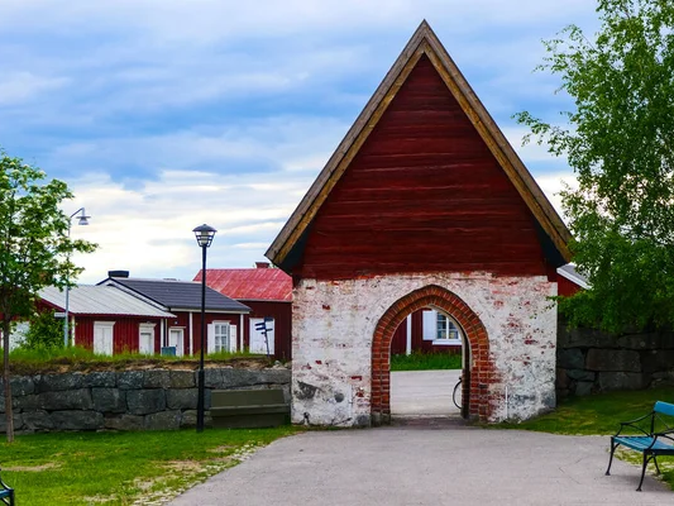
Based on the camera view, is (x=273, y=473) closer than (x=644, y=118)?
Yes

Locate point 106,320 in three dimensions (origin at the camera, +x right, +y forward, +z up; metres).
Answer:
(-8.58, 39.37, -2.52)

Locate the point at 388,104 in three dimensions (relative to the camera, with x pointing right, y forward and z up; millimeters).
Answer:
(1026, 20926, 2940)

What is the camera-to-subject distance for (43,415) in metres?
22.2

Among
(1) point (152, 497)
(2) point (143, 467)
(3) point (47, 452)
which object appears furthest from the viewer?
(3) point (47, 452)

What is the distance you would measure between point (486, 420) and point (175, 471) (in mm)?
7725

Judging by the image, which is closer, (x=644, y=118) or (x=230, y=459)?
(x=230, y=459)

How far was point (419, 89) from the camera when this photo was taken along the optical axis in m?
21.2

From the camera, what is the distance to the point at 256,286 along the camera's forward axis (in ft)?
181

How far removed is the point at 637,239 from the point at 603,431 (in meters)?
3.76

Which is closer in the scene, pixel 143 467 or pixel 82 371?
pixel 143 467

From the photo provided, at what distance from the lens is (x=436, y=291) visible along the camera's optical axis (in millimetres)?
20962

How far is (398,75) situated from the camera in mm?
20880

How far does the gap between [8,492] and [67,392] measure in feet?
37.5

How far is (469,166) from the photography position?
68.9ft

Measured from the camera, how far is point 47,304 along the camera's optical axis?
1461 inches

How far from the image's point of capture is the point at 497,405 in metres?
20.7

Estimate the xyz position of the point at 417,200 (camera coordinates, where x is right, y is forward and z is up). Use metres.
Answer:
(1.62, 21.12, 1.05)

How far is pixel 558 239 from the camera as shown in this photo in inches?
799

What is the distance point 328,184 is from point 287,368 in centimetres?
397

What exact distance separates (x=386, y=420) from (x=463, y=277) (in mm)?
3256

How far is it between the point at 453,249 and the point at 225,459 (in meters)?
6.88

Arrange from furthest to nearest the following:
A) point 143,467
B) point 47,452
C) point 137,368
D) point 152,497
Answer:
point 137,368, point 47,452, point 143,467, point 152,497
